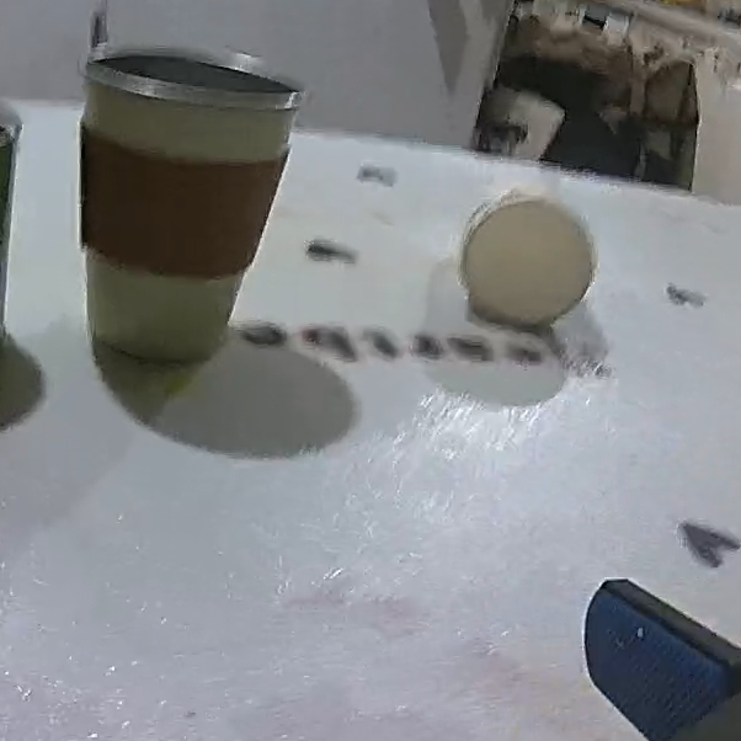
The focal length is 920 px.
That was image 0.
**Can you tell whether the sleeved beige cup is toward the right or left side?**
left

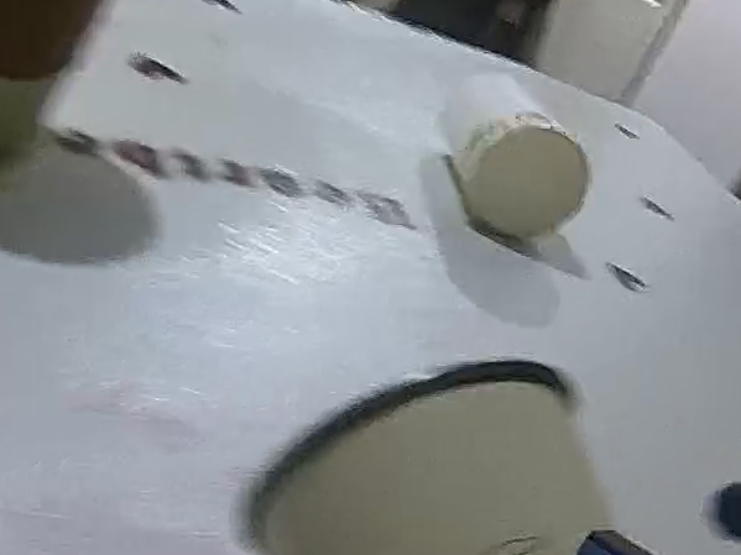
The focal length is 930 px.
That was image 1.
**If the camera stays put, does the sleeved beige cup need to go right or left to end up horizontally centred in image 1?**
left

